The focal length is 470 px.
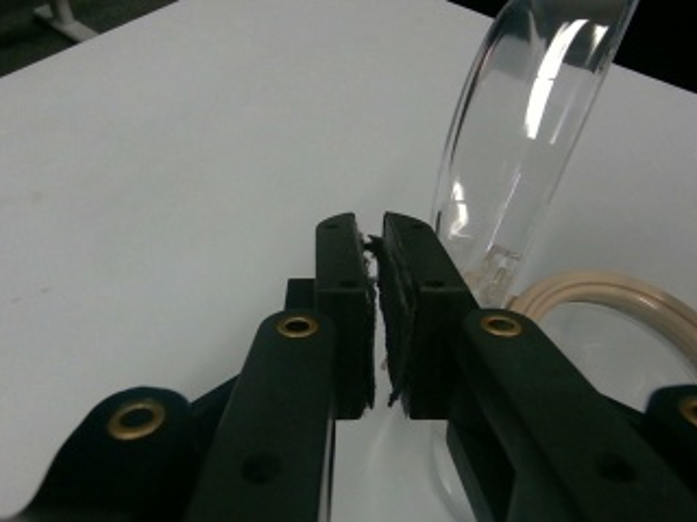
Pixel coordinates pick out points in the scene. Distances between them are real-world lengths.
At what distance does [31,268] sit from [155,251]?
0.065m

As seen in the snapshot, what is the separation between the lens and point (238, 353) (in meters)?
0.237

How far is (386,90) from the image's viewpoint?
0.404 m

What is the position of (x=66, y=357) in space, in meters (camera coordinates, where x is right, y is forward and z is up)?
(-0.137, 0.225, -0.047)

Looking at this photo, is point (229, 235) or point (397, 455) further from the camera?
point (229, 235)

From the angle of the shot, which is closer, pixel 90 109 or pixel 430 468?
pixel 430 468

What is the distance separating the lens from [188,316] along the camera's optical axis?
24.7cm

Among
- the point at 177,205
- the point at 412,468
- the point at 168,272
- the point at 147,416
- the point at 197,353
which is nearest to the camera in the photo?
the point at 147,416

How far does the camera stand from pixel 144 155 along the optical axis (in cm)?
31.9

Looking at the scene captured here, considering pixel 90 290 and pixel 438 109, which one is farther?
pixel 438 109

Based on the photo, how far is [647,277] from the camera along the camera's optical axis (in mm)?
302

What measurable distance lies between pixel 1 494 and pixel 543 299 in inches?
8.84

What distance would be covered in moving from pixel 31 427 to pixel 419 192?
0.840 ft

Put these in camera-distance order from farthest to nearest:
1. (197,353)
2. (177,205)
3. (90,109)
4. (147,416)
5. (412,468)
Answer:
1. (90,109)
2. (177,205)
3. (197,353)
4. (412,468)
5. (147,416)

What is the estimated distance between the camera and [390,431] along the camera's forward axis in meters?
0.222

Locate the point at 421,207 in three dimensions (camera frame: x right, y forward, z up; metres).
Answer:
(0.049, 0.319, 0.036)

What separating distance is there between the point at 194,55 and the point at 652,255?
0.388 m

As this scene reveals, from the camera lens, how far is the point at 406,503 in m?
0.204

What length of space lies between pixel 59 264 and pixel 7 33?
1.416 m

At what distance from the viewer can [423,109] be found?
39.1 centimetres

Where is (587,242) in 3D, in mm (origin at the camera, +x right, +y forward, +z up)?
(157, 315, 12)

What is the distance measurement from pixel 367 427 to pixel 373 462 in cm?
1.6

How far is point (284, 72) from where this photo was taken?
0.404 m
